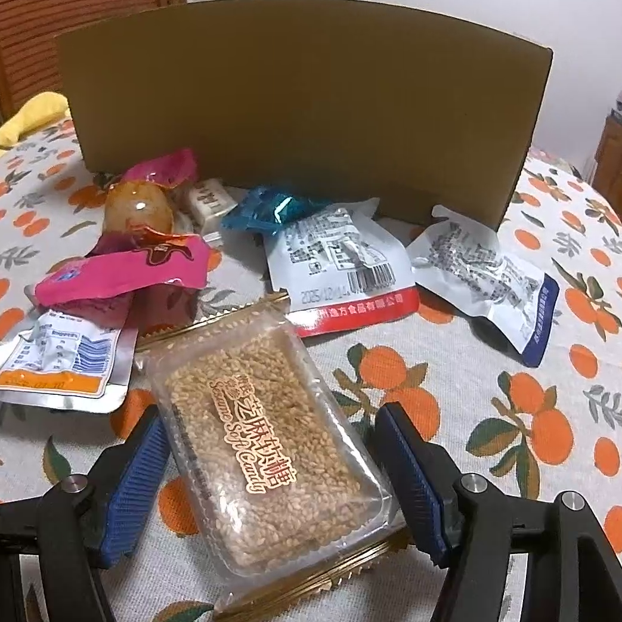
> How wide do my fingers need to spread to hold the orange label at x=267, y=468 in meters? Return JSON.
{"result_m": 0.013}
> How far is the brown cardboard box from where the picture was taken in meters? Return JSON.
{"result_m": 0.158}
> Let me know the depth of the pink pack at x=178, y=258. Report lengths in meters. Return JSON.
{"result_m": 0.138}
